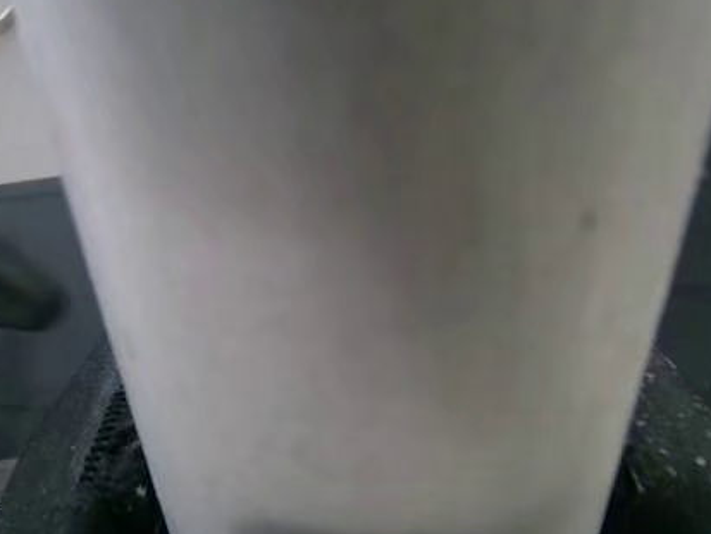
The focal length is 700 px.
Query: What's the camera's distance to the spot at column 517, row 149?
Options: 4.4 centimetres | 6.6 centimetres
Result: 4.4 centimetres
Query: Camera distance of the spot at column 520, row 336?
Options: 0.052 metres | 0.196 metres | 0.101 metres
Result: 0.052 metres
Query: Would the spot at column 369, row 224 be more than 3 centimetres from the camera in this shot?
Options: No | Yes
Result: Yes
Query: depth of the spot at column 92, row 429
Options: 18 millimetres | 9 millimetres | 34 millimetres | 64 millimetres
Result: 64 millimetres
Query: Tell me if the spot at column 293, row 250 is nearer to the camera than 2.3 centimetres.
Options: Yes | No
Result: No
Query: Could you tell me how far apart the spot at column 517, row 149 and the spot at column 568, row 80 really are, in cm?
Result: 0.5 centimetres.
